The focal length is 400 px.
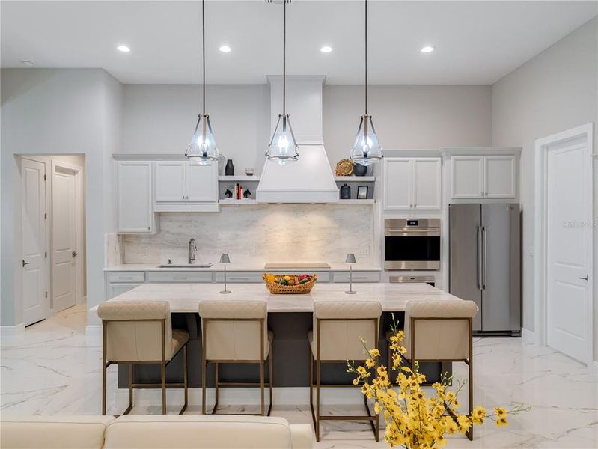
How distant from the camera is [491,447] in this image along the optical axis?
97.5 inches

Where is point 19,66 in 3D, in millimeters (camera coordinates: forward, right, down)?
(4777, -3329, -1879)

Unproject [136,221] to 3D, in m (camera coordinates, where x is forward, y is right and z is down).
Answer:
(5.10, -2.07, -0.03)

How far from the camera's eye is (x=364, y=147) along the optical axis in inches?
114

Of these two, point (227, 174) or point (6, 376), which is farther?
point (227, 174)

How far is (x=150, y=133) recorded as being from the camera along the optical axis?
546 centimetres

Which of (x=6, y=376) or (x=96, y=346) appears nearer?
(x=6, y=376)

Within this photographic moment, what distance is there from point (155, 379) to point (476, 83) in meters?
5.23

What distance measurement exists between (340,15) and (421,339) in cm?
285

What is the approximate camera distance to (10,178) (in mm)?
4898

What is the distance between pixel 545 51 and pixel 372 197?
8.11 feet

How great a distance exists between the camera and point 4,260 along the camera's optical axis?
16.0 ft

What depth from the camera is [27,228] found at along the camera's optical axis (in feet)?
17.0

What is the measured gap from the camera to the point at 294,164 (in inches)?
197

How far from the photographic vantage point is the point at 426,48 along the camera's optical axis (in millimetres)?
4281

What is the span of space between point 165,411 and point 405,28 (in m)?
3.87

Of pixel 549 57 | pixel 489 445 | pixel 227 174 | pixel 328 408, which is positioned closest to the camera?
pixel 489 445

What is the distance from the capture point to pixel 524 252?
4781 millimetres

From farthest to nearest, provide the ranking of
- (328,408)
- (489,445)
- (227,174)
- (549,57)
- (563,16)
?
(227,174), (549,57), (563,16), (328,408), (489,445)

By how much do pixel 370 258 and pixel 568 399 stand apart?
2728 millimetres

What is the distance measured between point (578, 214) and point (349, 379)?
9.20ft

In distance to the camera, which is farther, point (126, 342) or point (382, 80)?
point (382, 80)

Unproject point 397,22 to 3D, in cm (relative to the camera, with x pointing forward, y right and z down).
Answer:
(371, 91, -188)
